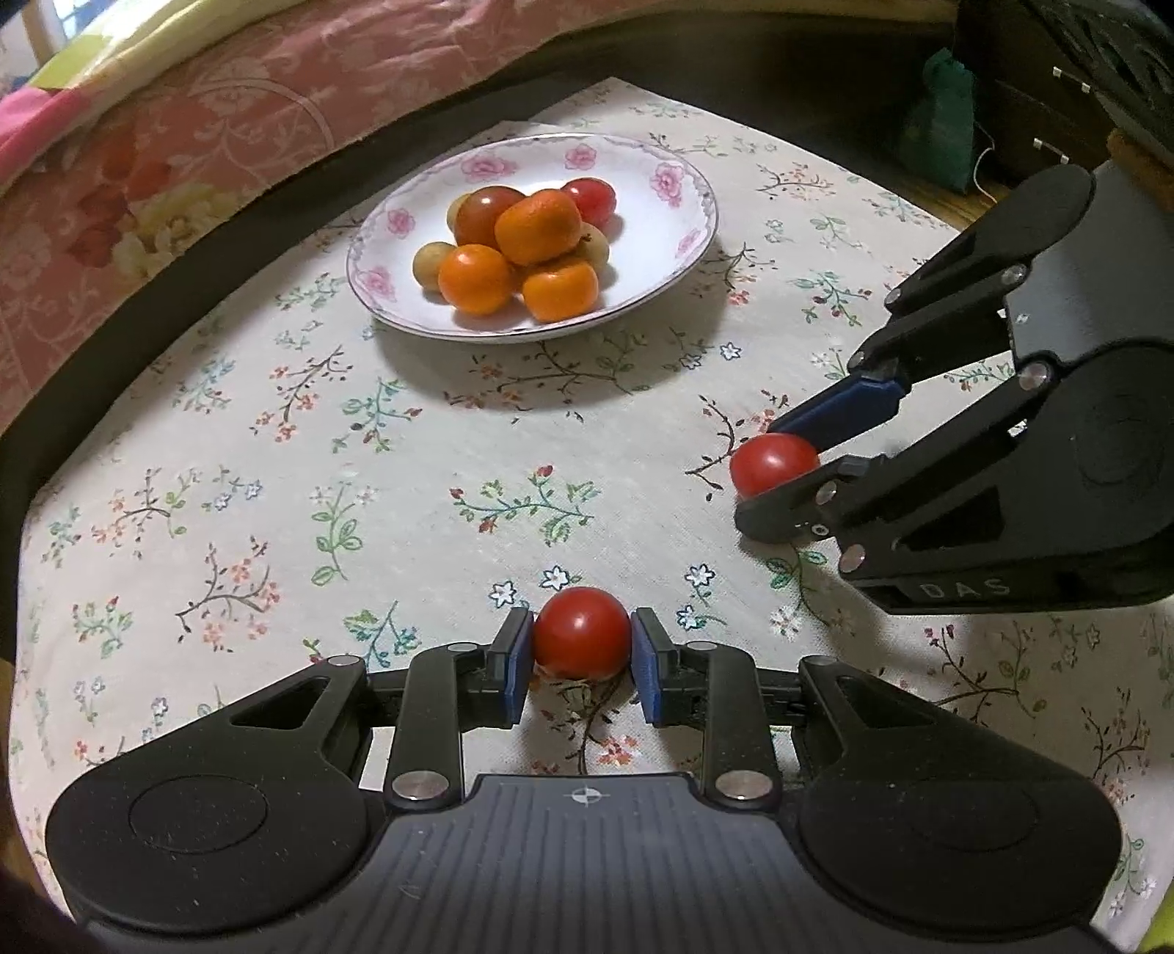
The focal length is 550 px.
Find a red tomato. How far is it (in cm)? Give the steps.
Pixel: (582, 632)
Endpoints: (582, 586), (582, 680)
Span in the image = 680 - 586 = 94 px
Real span: about 2.5 cm
Distance = focal length * real span / span in the image = 550 * 2.5 / 94 = 14.6 cm
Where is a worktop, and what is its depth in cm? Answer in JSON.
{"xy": [221, 514], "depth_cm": 20.5}
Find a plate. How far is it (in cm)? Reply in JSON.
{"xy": [661, 250], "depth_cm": 24.5}
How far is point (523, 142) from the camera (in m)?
0.28
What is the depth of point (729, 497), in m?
0.19
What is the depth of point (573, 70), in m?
0.34
